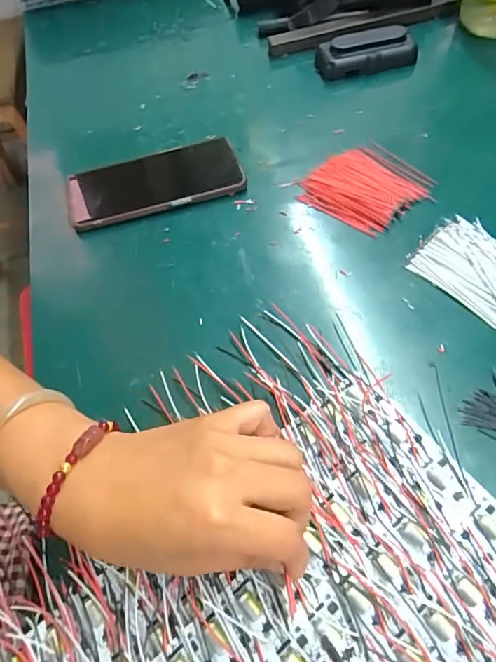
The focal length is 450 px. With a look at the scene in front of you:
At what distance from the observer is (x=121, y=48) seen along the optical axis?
595 millimetres

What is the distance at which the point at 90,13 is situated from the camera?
2.108ft

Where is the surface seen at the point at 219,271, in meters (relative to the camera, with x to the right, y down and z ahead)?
(-0.024, -0.049, 0.378)

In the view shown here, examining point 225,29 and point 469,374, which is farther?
point 225,29

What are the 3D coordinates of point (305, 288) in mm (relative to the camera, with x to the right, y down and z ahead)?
(46, -34, 361)

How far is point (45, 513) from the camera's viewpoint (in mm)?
218

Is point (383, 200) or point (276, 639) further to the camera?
point (383, 200)

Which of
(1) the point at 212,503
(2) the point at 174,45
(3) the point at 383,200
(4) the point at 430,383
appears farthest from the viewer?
(2) the point at 174,45

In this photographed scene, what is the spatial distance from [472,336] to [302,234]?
15.7 cm

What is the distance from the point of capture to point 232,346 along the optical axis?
341 mm

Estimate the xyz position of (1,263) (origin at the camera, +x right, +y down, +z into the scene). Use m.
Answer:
(-0.698, -0.191, 1.280)

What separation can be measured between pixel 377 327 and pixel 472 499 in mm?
130

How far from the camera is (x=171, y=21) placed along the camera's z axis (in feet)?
1.978

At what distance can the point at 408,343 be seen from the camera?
33.1 centimetres

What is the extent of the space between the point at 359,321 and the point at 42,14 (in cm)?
65.8

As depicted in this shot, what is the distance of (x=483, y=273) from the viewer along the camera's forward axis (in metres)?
0.342

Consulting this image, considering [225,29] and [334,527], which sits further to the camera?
[225,29]

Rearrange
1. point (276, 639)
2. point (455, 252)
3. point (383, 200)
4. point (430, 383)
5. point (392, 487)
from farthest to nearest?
point (383, 200)
point (455, 252)
point (430, 383)
point (392, 487)
point (276, 639)

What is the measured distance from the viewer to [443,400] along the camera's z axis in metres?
0.308

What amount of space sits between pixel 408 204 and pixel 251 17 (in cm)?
37.3

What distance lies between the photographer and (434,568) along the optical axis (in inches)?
9.61

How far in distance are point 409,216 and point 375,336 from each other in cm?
12.5

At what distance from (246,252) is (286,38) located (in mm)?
311
